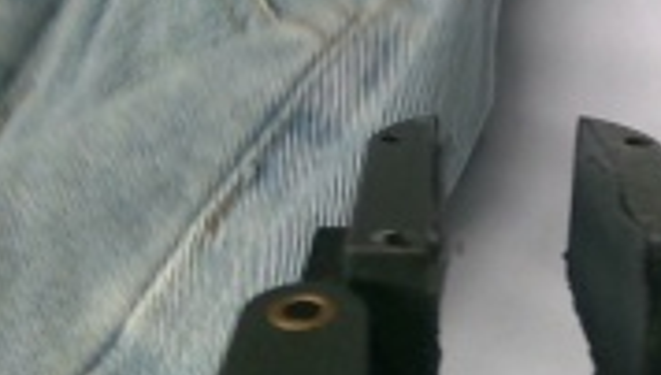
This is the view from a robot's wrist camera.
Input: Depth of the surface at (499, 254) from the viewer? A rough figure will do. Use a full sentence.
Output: By my estimate, the surface at (499, 254) is 16 centimeters from the camera.
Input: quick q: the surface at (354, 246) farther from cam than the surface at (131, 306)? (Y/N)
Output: N.
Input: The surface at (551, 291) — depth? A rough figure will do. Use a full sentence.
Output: The distance between the lens and the surface at (551, 291) is 15 centimeters.
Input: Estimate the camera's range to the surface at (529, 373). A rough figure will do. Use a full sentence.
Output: Measured from the camera, the surface at (529, 373) is 15 centimeters away.
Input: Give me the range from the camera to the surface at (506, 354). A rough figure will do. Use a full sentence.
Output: The z-distance from the camera to the surface at (506, 354) is 15 centimeters.
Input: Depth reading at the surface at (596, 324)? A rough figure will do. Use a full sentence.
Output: The range from the camera to the surface at (596, 324) is 9 centimeters.
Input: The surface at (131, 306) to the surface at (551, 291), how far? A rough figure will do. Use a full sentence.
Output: Measured in 3D, the distance from the surface at (131, 306) to the surface at (551, 291) is 8 centimeters.
